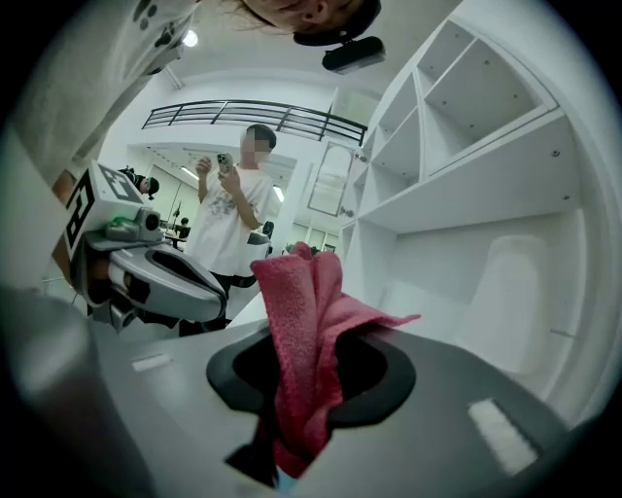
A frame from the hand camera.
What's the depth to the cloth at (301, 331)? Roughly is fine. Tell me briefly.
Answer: The distance between the lens and the cloth at (301, 331) is 3 inches.
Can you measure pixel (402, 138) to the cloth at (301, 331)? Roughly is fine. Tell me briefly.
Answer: Measured point to point, pixel (402, 138) and the cloth at (301, 331) are 27 inches apart.
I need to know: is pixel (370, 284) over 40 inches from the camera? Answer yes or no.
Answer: no
